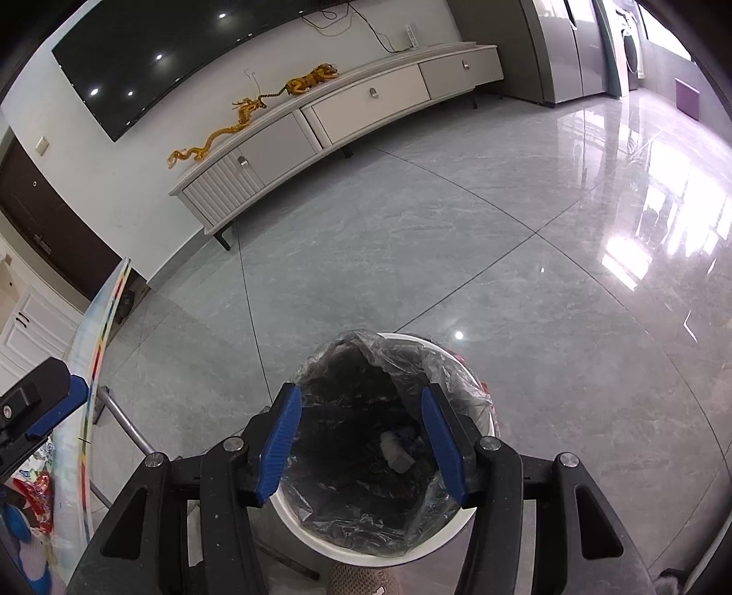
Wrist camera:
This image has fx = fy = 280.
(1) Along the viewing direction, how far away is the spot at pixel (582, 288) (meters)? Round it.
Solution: 0.49
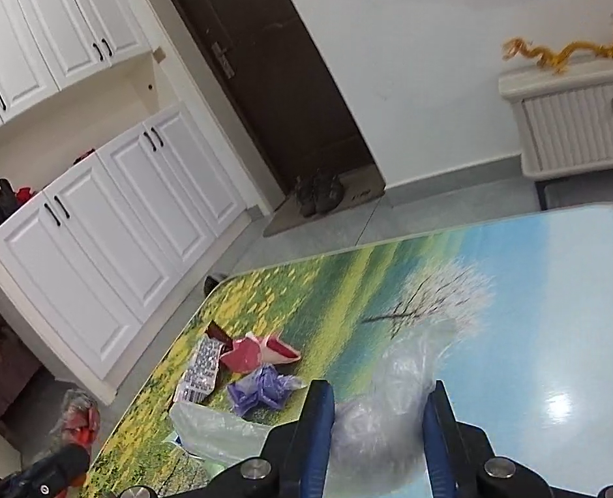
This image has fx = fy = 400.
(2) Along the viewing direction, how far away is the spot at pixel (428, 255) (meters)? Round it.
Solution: 0.40
